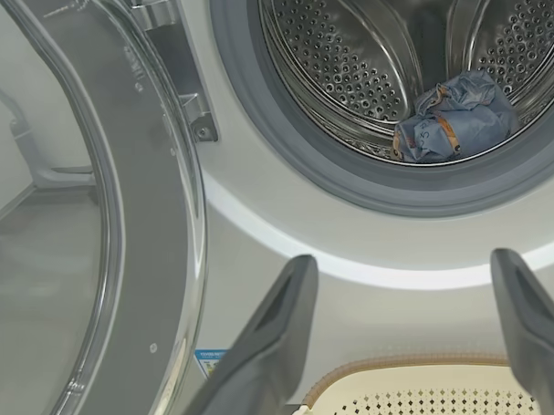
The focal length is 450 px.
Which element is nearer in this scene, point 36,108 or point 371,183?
point 36,108

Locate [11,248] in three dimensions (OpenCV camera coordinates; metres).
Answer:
(-0.129, 0.021, 0.258)

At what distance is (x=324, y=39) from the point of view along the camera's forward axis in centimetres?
69.0

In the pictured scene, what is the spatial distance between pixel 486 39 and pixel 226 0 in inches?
16.96

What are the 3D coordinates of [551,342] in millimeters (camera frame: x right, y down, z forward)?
(45, 23, 66)

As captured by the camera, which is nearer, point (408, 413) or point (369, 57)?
point (408, 413)

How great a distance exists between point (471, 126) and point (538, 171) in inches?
4.56

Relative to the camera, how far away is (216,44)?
0.37m

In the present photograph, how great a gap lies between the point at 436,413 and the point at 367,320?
0.14 m

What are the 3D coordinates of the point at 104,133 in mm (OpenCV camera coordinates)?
(-93, -41, 281)

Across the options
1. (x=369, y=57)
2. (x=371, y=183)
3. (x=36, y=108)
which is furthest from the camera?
(x=369, y=57)

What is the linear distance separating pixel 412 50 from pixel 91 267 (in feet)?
1.80

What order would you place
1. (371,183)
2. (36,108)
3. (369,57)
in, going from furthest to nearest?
1. (369,57)
2. (371,183)
3. (36,108)

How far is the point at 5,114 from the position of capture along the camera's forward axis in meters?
0.25

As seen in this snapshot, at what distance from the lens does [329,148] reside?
417 millimetres

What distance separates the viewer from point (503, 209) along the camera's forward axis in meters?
0.38

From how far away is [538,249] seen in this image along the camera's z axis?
38.6 centimetres

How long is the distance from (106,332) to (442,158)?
1.135 ft

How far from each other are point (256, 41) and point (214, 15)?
0.03 metres

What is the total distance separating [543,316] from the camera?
7.1 cm

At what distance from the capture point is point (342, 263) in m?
0.45

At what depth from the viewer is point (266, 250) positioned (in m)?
0.45

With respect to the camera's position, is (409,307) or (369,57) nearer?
(409,307)
